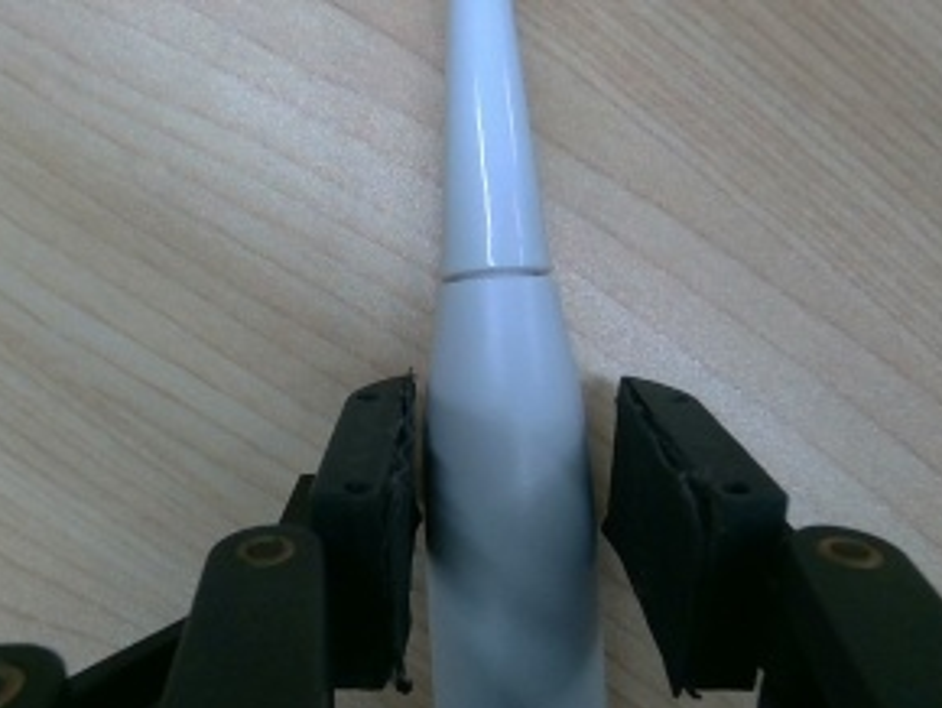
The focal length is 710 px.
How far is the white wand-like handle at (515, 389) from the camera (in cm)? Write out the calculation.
Real span ≈ 1.8 cm
Opposite edges: (430, 395), (576, 386)
Span in the image = √((576 − 430)² + (395 − 386)²) = 146 px
Distance = focal length × real span / span in the image = 710 × 1.8 / 146 = 8.8 cm
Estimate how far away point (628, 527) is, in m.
0.088
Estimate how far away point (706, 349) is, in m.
0.114
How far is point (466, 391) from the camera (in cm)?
8.5
